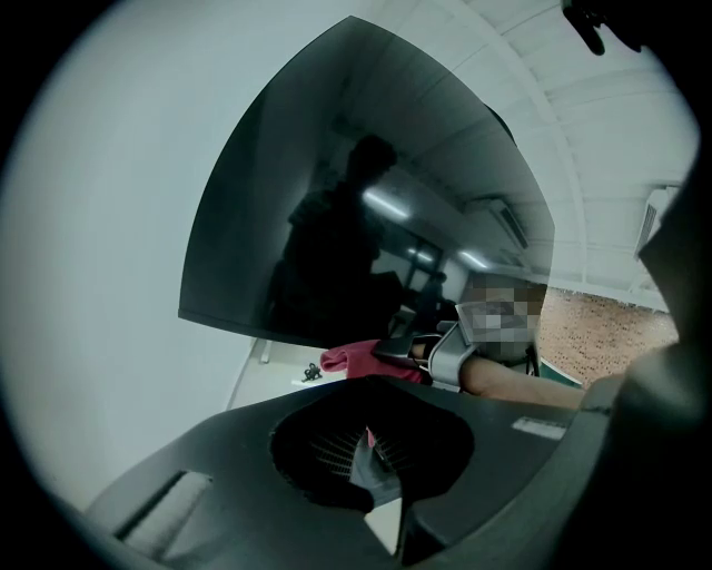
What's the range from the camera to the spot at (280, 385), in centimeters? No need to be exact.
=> Close to 131 centimeters.
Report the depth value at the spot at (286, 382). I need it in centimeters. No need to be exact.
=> It's roughly 138 centimeters from the lens.
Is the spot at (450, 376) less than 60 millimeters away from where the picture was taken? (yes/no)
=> No.
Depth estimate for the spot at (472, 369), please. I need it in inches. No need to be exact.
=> Approximately 5 inches.
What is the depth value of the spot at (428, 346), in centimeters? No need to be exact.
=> 17 centimeters, roughly.
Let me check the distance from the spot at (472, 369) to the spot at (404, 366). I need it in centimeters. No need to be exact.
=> Somewhere around 8 centimeters.
